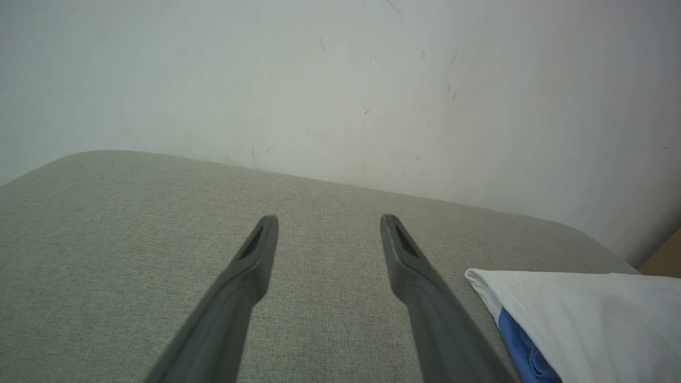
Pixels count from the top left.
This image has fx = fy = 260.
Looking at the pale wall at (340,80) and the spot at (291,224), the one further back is the pale wall at (340,80).
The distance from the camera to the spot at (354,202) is 0.42 m.
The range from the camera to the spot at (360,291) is 0.26 m.
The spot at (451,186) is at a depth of 0.66 m.
